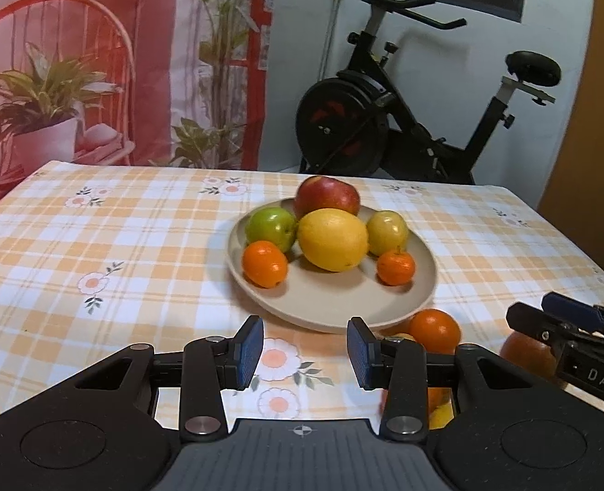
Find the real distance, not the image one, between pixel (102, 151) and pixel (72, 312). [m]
0.506 m
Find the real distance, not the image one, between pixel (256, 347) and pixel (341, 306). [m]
0.167 m
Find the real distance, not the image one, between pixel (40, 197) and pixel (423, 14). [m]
1.550 m
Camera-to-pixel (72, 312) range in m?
0.236 m
